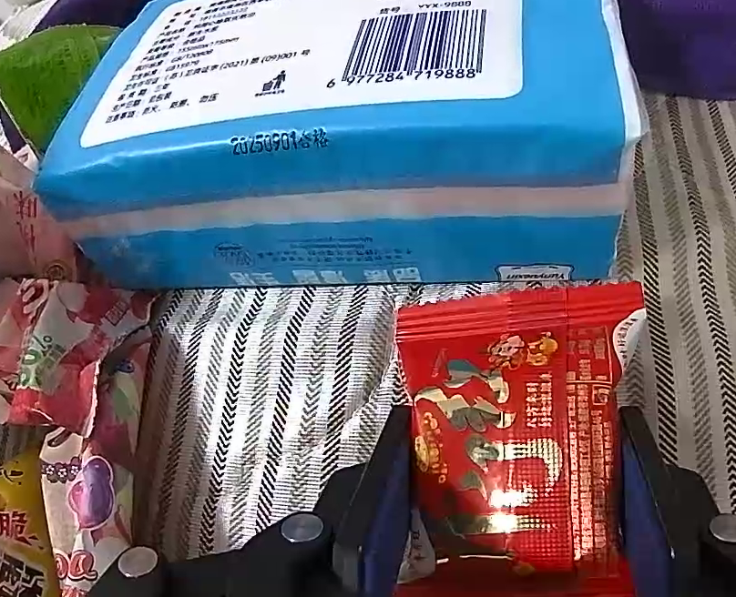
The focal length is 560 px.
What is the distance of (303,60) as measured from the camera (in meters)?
0.120

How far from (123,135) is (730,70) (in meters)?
0.188

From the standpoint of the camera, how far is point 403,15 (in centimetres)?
11.9

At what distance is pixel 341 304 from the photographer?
15.2cm

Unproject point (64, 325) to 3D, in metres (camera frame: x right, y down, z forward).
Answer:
(-0.090, 0.008, 0.146)

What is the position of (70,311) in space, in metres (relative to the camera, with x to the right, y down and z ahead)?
(-0.091, 0.005, 0.152)

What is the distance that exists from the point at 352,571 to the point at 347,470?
2.4cm

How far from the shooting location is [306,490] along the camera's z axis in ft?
0.425

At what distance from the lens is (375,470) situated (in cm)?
9.5

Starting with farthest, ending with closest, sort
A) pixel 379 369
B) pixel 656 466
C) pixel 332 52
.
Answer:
pixel 379 369, pixel 332 52, pixel 656 466

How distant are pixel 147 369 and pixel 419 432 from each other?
92mm

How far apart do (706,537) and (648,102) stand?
15.1 centimetres

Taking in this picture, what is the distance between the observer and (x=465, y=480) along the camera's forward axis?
0.101 m

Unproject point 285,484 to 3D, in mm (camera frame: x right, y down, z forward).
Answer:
(-22, 45, 131)

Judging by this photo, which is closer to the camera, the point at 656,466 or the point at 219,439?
the point at 656,466

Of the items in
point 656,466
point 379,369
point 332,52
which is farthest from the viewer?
point 379,369

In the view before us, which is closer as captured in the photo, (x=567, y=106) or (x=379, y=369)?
(x=567, y=106)

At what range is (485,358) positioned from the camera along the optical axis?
4.31 inches

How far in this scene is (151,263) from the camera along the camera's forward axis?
0.514 ft

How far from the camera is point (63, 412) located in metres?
0.126

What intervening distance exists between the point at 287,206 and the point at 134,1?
10.06 inches

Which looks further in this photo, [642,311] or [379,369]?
[379,369]

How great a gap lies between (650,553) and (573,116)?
0.256 feet
